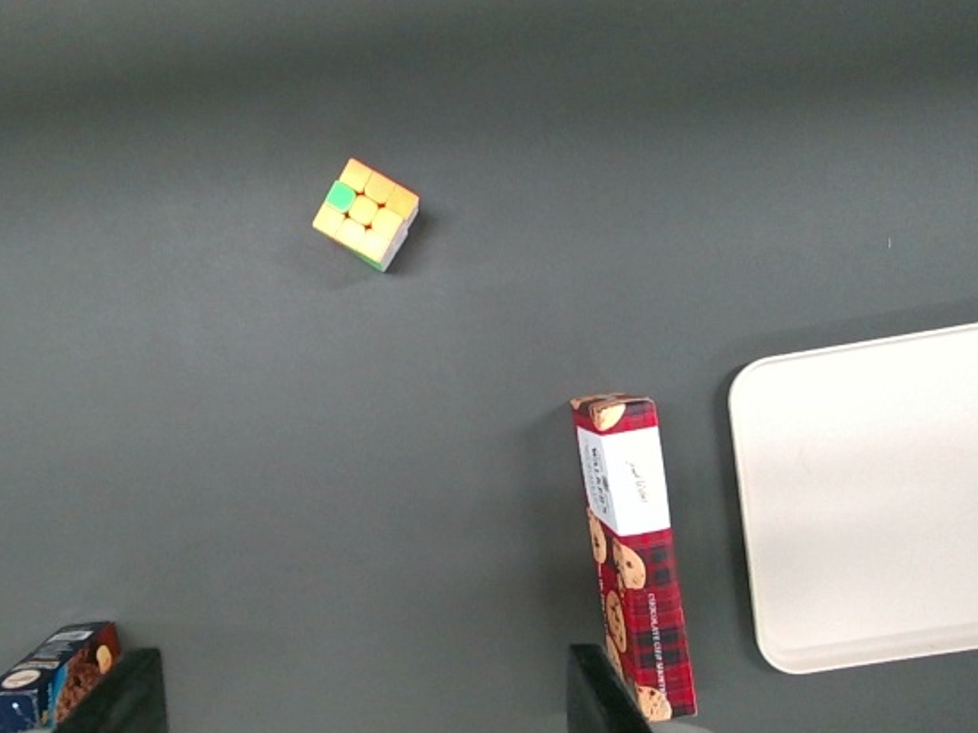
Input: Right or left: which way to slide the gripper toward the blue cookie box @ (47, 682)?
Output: Left, as far as I can tell.
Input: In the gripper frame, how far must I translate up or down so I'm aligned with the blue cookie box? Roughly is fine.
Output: A correction of 19 centimeters down.
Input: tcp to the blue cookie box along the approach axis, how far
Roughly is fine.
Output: 31 centimeters along the approach axis.
